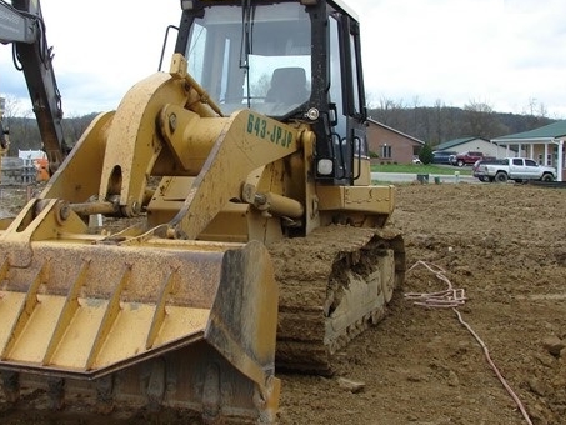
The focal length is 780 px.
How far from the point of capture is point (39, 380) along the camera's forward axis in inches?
188

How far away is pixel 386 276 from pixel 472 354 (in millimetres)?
1355

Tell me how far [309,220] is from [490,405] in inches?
82.6

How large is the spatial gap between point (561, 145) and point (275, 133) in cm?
4425

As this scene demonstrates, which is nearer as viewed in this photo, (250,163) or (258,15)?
(250,163)

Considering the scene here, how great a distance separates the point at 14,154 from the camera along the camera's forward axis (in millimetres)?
44853

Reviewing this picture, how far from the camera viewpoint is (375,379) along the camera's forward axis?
5.90 metres

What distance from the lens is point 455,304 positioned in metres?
8.67

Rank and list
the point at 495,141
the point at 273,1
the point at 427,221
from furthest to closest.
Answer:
the point at 495,141, the point at 427,221, the point at 273,1

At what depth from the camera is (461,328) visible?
7.74 meters

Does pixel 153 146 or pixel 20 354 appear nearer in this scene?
pixel 20 354

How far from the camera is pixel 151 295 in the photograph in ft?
12.6

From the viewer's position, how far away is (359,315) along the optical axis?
6.81 meters

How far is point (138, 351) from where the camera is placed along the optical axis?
12.0ft

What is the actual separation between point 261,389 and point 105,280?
101 centimetres

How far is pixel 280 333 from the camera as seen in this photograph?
547 cm

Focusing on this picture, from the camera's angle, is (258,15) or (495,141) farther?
(495,141)

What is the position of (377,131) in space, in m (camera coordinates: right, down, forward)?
(9.37, -7.98, 78.01)

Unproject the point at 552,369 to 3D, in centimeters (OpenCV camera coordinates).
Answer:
(222, 129, 658)

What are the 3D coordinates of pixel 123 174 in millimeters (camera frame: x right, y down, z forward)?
(-994, -237, 4830)

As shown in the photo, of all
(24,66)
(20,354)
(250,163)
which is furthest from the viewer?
(24,66)

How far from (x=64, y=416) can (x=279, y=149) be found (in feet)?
8.26

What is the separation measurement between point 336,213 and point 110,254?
364cm
